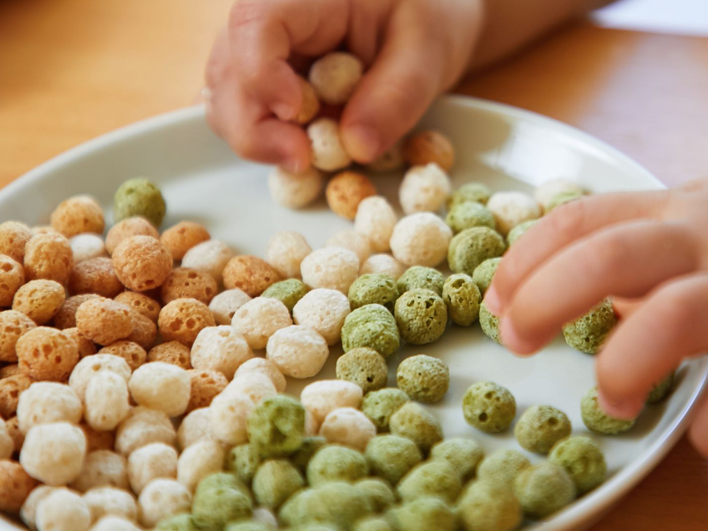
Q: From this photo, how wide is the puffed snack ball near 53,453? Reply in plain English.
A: Best guess: 0.012 m.
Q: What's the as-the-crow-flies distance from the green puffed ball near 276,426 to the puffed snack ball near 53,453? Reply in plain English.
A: Close to 0.040 m.
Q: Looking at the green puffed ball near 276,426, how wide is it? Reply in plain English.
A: Looks like 0.011 m.
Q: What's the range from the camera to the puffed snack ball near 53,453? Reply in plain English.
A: 0.244 m from the camera.
